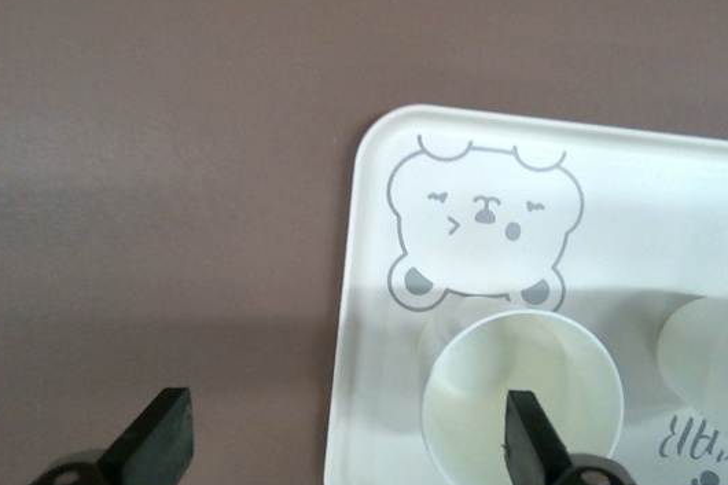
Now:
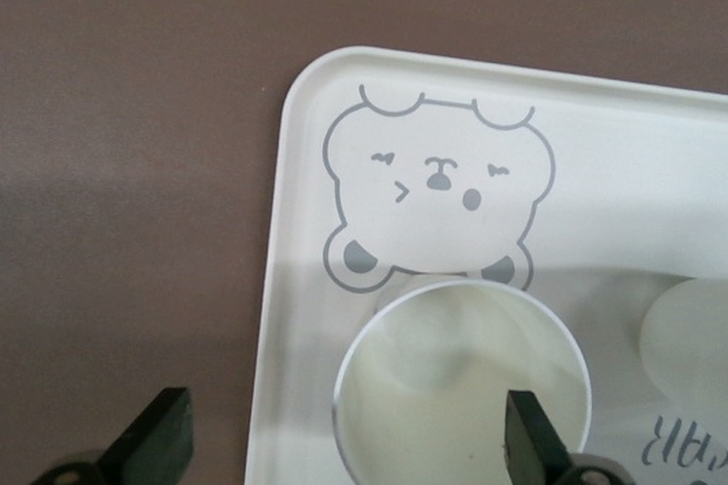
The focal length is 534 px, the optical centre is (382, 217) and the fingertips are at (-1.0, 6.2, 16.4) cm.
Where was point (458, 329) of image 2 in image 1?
[503, 342]
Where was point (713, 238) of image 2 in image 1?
[720, 262]
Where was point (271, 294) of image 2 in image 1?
[346, 314]
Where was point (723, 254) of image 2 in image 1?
out of view
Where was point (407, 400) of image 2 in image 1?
[458, 401]
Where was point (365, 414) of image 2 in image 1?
[423, 413]
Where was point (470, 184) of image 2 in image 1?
[511, 218]
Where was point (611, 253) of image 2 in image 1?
[632, 275]
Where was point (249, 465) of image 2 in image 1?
[328, 457]
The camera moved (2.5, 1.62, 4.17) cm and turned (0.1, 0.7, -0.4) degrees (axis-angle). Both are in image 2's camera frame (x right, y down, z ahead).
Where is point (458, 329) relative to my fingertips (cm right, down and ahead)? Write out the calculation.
Match in image 1: (503, 342)
Lens distortion: small
With the camera's turn undone = (503, 342) rotated by (-0.1, -0.7, 0.4) degrees = (495, 343)
Disparity in x = 495 - 458 = 37 px
Pixels from centre = 495 - 382 = 113 px
Depth = (focal length * move right - pixels from centre * move ahead) / disparity = (534 * 2.5 - 113 * 4.17) / 37 = (1335 - 471.21) / 37 = 863.79 / 37 = 23.3 cm
Right of the camera = (x - centre x) * depth / focal length = (458 - 382) * 23.3 / 534 = 3.3 cm
Down from the camera = (y - centre y) * depth / focal length = (329 - 217) * 23.3 / 534 = 4.9 cm
Offset = (right, down, depth) - fingertips = (3.3, 4.9, 23.3) - (-1.0, 6.2, 16.4) = (4.3, -1.3, 6.9) cm
Between the fingers? no
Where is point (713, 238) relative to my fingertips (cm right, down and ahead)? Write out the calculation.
Match in image 1: (720, 262)
Lens distortion: small
With the camera's turn undone = (720, 262) rotated by (-0.1, -0.7, 0.4) degrees = (711, 265)
Disparity in y = 265 - 238 = 27 px
Pixels from centre = 265 - 217 = 48 px
Depth = (focal length * move down - pixels from centre * move ahead) / disparity = (534 * 1.62 - 48 * 4.17) / 27 = (865.08 - 200.16) / 27 = 664.92 / 27 = 24.6 cm
Right of the camera: about 15.4 cm
Down from the camera: about 1.0 cm
Offset = (right, down, depth) - fingertips = (15.4, 1.0, 24.6) - (-1.0, 6.2, 16.4) = (16.4, -5.2, 8.2) cm
Between the fingers? no
